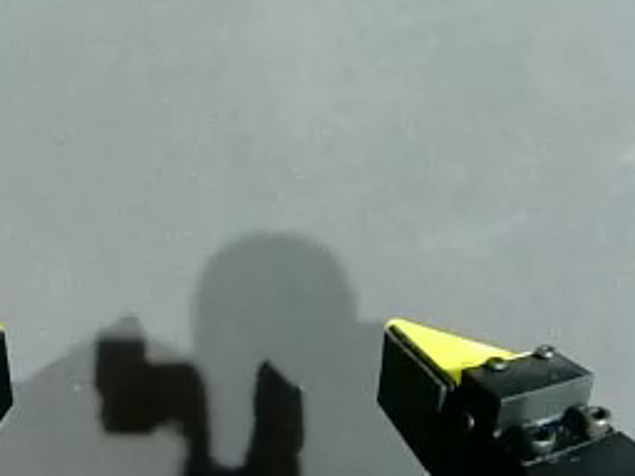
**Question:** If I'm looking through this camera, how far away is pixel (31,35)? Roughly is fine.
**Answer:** Estimated at 9 in.

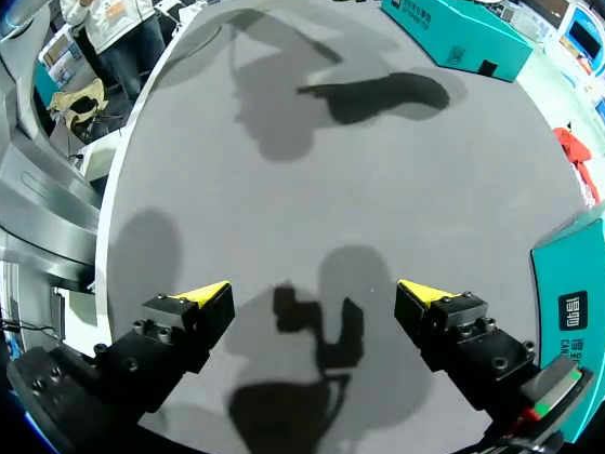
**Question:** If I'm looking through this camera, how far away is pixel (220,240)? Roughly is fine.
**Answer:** Estimated at 10 in.

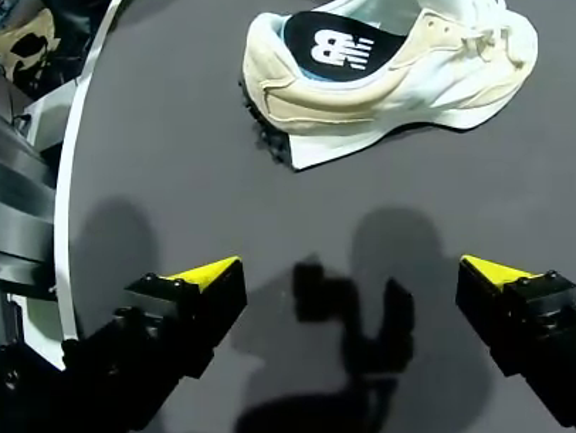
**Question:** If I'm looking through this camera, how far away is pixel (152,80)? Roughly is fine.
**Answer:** Estimated at 12 in.

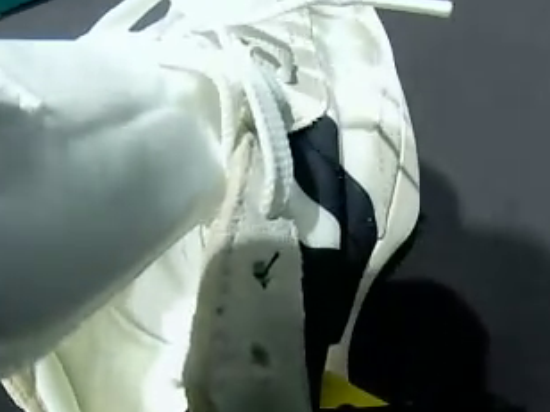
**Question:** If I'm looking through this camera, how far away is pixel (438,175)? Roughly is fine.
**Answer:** Estimated at 7 in.

